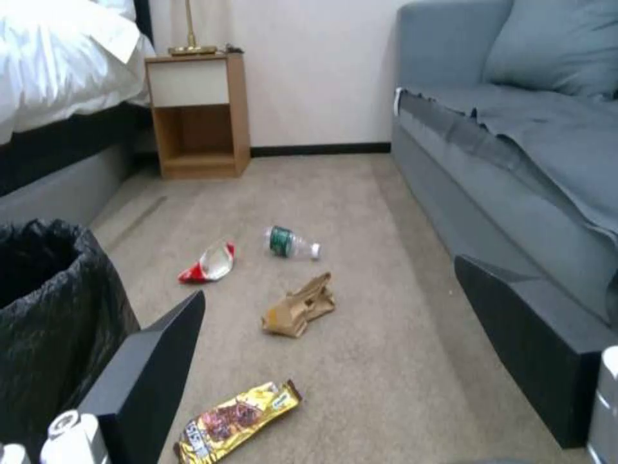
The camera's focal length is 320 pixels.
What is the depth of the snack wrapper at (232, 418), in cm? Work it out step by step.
Physical size ≈ 6.7 cm
Edges: (222, 403), (247, 439)
Size in pixels = √((247 − 222)² + (439 − 403)²) = 44 px
Distance = focal length × physical size / size in pixels = 320 × 6.7 / 44 = 48.7 cm
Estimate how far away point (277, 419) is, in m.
0.53
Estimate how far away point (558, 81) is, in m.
1.00
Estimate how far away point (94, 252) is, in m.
0.40
